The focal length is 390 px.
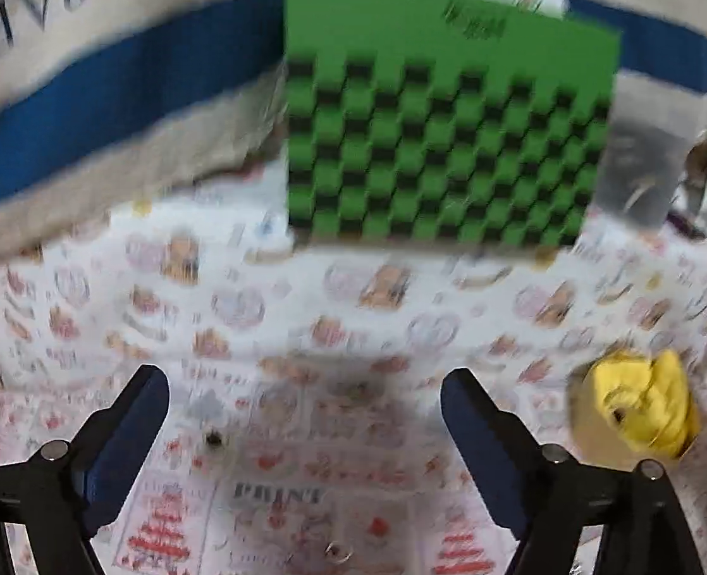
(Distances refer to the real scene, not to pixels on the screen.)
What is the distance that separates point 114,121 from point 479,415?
22.6 centimetres

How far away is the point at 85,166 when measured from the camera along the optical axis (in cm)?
18.3

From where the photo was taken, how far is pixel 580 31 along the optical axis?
0.453ft

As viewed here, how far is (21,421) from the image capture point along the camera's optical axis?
21.4cm

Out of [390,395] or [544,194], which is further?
[390,395]

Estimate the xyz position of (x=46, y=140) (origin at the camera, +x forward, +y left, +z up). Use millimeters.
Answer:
(161, 176, 85)

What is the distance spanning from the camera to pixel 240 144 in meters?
0.241

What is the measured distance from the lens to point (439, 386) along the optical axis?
30.1cm

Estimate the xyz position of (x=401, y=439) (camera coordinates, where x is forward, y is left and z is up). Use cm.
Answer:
(25.9, -3.6, -10.7)

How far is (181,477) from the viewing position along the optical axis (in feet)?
0.688

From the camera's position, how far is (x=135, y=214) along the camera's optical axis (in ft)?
0.714

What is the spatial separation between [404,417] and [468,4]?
26.2cm

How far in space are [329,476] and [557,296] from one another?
0.200 metres

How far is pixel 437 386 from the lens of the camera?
0.992 feet

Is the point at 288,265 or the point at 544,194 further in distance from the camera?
the point at 288,265

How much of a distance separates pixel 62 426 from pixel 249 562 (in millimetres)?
181

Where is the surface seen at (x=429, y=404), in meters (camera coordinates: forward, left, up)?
(0.287, -0.060, -0.090)

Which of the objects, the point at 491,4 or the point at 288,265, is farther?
the point at 288,265

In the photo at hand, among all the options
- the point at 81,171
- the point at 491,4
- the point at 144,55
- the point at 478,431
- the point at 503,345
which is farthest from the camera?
the point at 503,345

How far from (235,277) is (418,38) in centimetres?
17.4

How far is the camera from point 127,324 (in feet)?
0.846

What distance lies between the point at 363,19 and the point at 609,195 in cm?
24.7

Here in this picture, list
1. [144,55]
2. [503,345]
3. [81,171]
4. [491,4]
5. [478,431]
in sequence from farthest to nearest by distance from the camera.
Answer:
[503,345]
[81,171]
[144,55]
[491,4]
[478,431]
